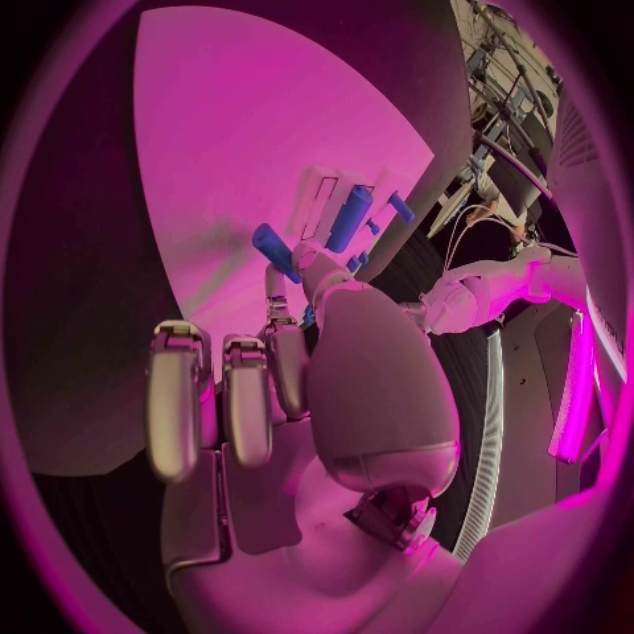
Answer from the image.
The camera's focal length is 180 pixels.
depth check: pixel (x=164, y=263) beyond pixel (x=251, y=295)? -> No
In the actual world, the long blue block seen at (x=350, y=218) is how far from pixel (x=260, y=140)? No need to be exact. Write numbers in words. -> One hundred three millimetres
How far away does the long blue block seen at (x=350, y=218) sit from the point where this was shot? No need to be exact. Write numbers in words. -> One hundred sixty-one millimetres
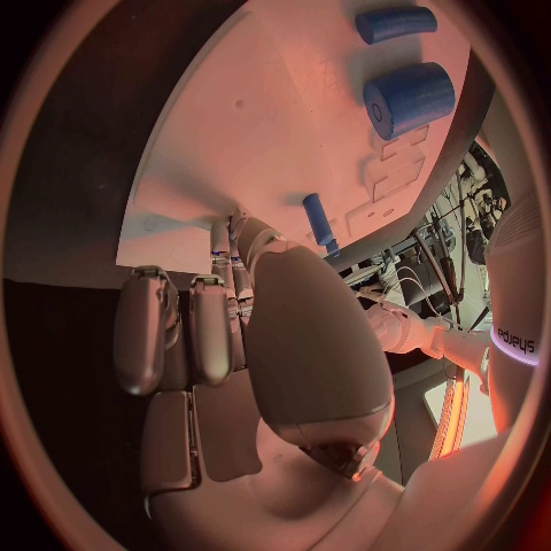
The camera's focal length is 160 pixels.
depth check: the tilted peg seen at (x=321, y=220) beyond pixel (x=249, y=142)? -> Yes
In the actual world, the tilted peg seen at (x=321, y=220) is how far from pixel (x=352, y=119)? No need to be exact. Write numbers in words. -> Seventy-three millimetres
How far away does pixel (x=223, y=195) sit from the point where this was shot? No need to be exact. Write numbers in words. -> One hundred eleven millimetres
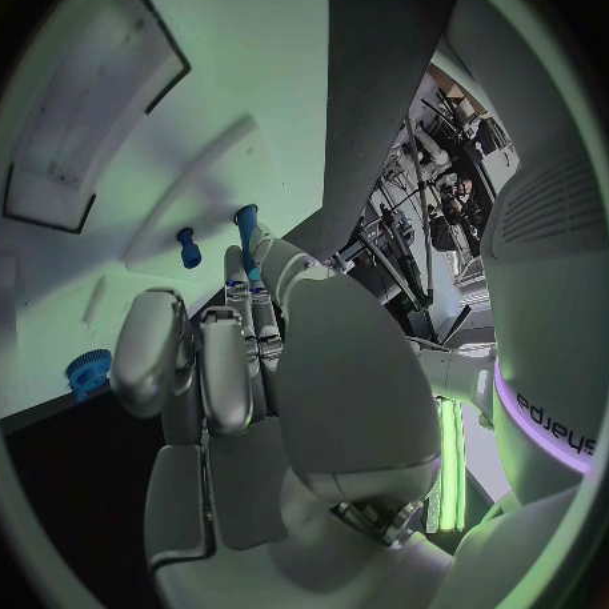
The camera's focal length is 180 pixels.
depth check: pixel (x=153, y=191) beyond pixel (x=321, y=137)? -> No
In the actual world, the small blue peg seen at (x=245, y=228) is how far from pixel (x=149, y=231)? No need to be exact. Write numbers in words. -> Seventy millimetres
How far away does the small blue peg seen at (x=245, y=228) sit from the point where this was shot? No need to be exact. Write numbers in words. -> One hundred thirty-one millimetres
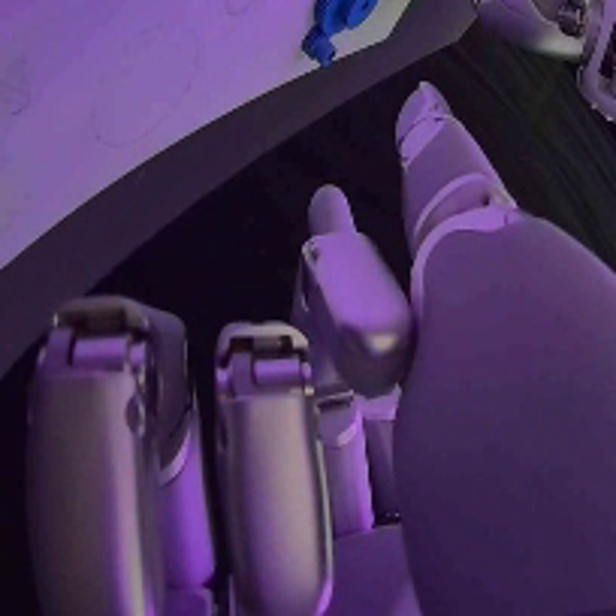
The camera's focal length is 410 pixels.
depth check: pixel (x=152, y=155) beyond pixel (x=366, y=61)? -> No
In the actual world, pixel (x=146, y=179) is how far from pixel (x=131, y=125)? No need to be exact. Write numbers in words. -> Seventy-four millimetres
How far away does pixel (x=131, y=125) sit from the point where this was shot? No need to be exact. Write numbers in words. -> Two hundred thirteen millimetres
